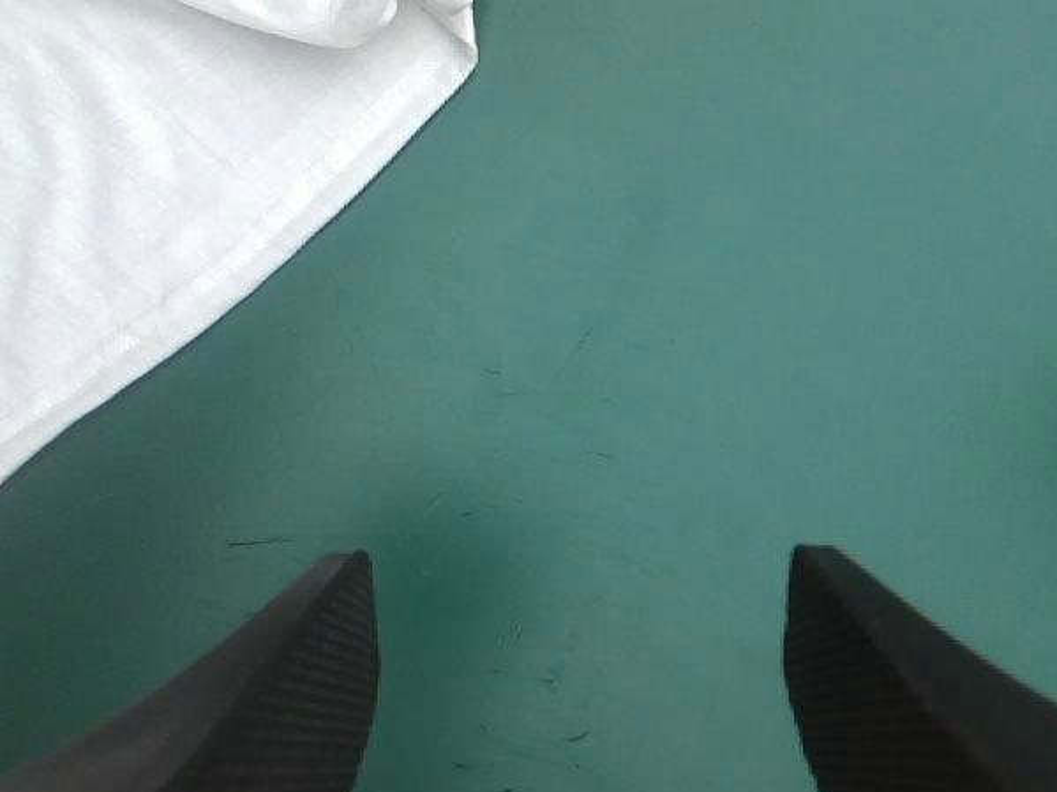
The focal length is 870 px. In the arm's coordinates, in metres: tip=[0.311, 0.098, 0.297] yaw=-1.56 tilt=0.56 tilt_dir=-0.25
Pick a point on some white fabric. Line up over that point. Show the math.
White fabric: pixel (182, 141)
Going straight down, the gripper lands at: (473, 566)
Gap right in the image ≈ -0.116 m
Gap up in the image ≈ 0.158 m
Image right, in the arm's axes = (cos(yaw), sin(yaw)) = (cos(-1.56), sin(-1.56)) = (0.011, -1.000)
Image up, in the arm's axes = (-sin(yaw), cos(yaw)) = (1.000, 0.011)
Move = gap right × image right + gap up × image up = -0.116 × (0.011, -1.000) + 0.158 × (1.000, 0.011) = (0.157, 0.118) m
New position = tip + move = (0.311, 0.098) + (0.157, 0.118) = (0.468, 0.216) m
Length of the move = √(0.157² + 0.118²) = 0.196 m
Lined up before the move (within 0.02 m)? 0.196 ≥ 0.02, so no
